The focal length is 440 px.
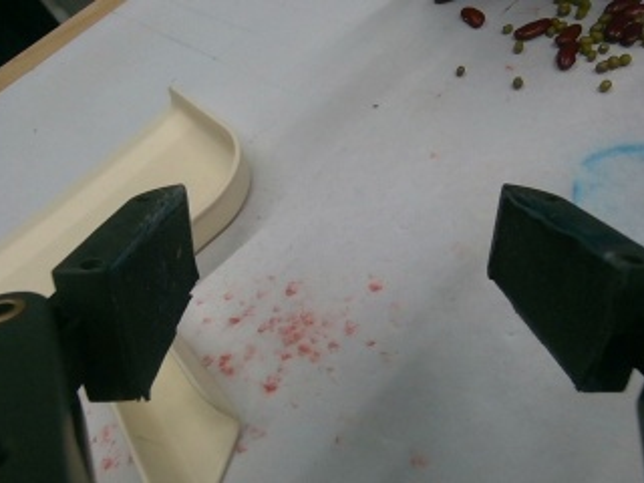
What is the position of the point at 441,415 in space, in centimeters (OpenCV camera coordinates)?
(3.6, 5.3, 13.2)

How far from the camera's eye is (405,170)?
18.6 cm

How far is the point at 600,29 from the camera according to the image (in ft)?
0.648

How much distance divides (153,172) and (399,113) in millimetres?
128

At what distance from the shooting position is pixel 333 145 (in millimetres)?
205

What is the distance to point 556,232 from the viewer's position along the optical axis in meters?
0.086

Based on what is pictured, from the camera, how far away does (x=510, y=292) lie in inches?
4.09

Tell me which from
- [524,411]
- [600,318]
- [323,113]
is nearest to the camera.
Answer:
[600,318]

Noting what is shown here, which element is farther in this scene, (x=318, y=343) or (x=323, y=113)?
(x=323, y=113)

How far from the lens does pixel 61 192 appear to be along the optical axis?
24.2 centimetres

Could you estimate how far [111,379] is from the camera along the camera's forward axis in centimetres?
7.8

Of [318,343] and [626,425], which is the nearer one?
[626,425]

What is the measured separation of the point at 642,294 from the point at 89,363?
96 millimetres

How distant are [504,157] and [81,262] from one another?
0.158 metres

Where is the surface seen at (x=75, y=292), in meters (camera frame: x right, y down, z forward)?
(-0.041, 0.009, 0.073)

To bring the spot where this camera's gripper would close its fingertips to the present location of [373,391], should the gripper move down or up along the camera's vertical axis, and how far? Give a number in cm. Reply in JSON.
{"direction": "down", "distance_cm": 5.3}

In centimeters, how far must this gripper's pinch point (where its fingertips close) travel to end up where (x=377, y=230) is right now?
6.8

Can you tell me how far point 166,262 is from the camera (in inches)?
3.66

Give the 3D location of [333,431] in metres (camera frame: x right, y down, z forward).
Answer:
(0.003, 0.060, 0.138)

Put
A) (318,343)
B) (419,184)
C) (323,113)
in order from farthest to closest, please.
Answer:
(323,113), (419,184), (318,343)

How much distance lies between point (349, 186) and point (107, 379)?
132 mm

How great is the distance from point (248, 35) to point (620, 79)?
20.8cm

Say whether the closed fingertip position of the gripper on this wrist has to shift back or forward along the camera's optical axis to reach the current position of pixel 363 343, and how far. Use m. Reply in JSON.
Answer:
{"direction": "forward", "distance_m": 0.043}

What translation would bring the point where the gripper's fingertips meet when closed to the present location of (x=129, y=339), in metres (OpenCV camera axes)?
(-0.038, 0.022, -0.031)

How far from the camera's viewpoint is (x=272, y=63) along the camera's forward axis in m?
0.254

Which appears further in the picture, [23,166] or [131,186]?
[23,166]

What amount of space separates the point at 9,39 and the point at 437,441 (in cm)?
176.1
